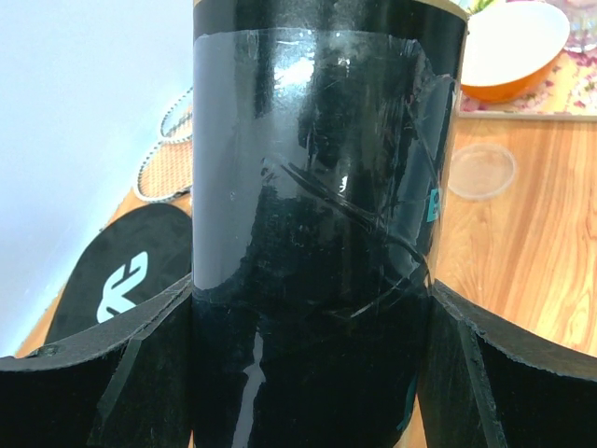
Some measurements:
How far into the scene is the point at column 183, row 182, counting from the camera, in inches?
23.7 inches.
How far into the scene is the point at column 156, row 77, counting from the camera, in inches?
27.9 inches.
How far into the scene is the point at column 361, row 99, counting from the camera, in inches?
3.0 inches.
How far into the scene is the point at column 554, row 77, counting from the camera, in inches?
15.9 inches.
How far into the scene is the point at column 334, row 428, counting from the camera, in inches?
3.6 inches.
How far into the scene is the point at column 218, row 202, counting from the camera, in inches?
3.5 inches.
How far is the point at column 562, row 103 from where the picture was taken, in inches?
15.1 inches.
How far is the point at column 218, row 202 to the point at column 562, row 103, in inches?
16.5 inches.
